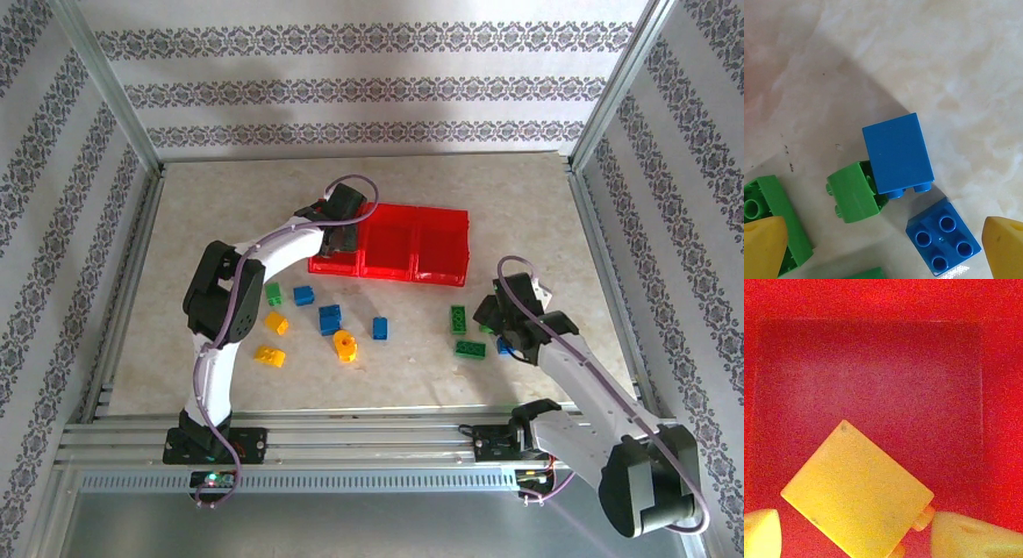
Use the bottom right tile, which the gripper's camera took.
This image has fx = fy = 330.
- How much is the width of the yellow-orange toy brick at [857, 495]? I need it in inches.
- 1.5 inches
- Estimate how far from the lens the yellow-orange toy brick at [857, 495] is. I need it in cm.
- 10.5 centimeters
